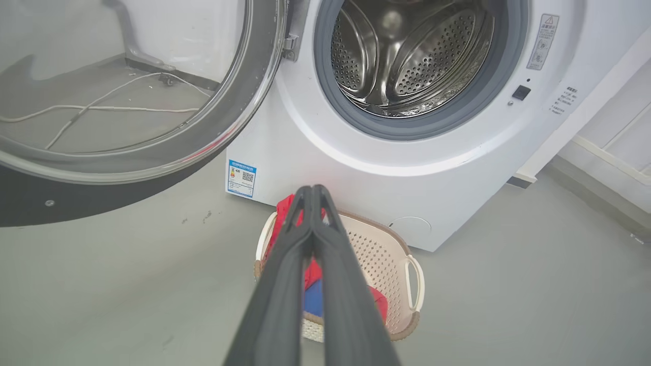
Q1. i need the depth for pixel (x=532, y=139)
(Unit: cm) Leave out the unit.
A1. 45.5

Q2. i need the depth for pixel (x=56, y=327)
(Unit: cm) Leave out the unit.
A2. 39.1

Q3. i need the depth for pixel (x=575, y=157)
(Unit: cm) Leave out the unit.
A3. 146.2

